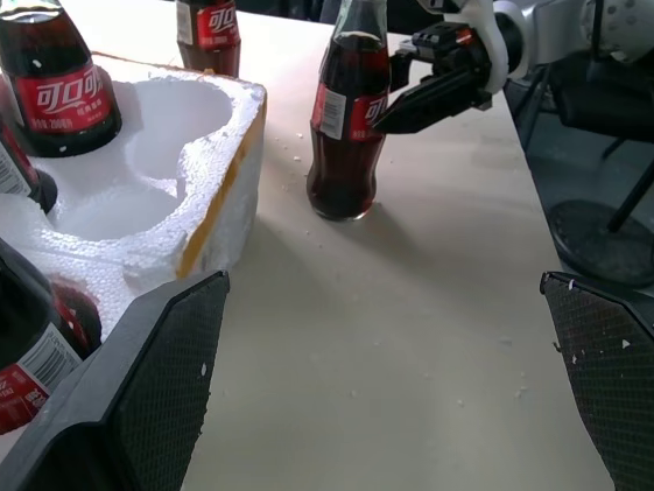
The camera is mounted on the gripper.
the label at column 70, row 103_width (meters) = 0.030
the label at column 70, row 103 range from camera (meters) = 0.251
